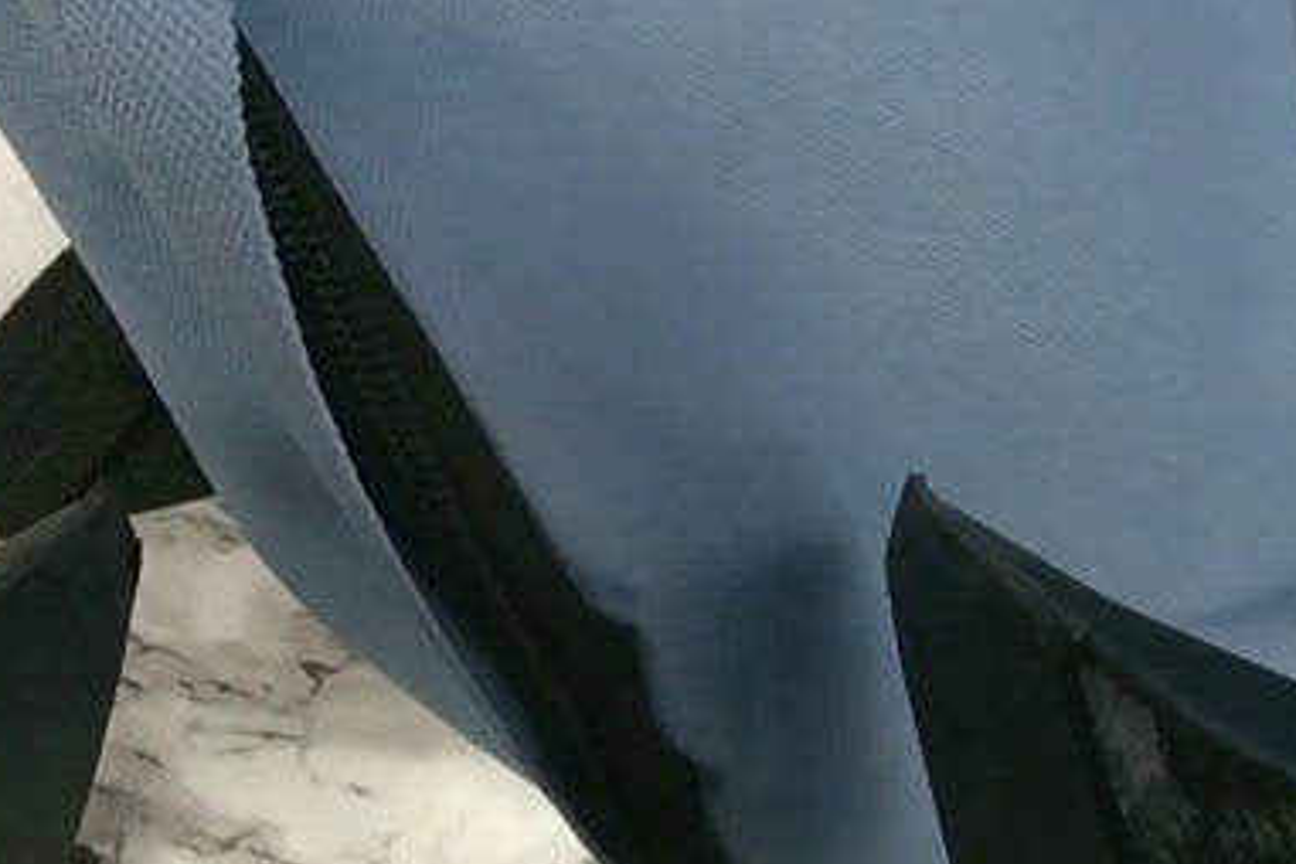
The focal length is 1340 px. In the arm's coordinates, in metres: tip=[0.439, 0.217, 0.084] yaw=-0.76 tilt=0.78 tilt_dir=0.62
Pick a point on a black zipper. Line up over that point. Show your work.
Black zipper: pixel (457, 515)
Spot straight below the gripper: (506, 531)
Offset right in the picture ≈ -0.007 m
Offset up in the picture ≈ 0.007 m
Picture right, in the arm's axes = (cos(yaw), sin(yaw)) = (cos(-0.76), sin(-0.76)) = (0.725, -0.689)
Picture up, in the arm's axes = (-sin(yaw), cos(yaw)) = (0.689, 0.725)
Move = offset right × picture right + offset up × picture up = -0.007 × (0.725, -0.689) + 0.007 × (0.689, 0.725) = (0.000, 0.010) m
New position = tip + move = (0.439, 0.217) + (0.000, 0.010) = (0.439, 0.227) m
Length of the move = √(0.000² + 0.010²) = 0.010 m
Lined up to begin with (within 0.02 m)? 0.010 < 0.02, so yes
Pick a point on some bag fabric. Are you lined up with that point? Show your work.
Bag fabric: pixel (1001, 15)
Spot straight below the gripper: (506, 531)
Offset right in the picture ≈ 0.080 m
Offset up in the picture ≈ 0.064 m
Picture right, in the arm's axes = (cos(yaw), sin(yaw)) = (cos(-0.76), sin(-0.76)) = (0.725, -0.689)
Picture up, in the arm's axes = (-sin(yaw), cos(yaw)) = (0.689, 0.725)
Move = offset right × picture right + offset up × picture up = 0.080 × (0.725, -0.689) + 0.064 × (0.689, 0.725) = (0.102, -0.009) m
New position = tip + move = (0.439, 0.217) + (0.102, -0.009) = (0.541, 0.208) m
Length of the move = √(0.102² + (-0.009)²) = 0.102 m
Lined up (within 0.02 m)? 0.102 ≥ 0.02, so no
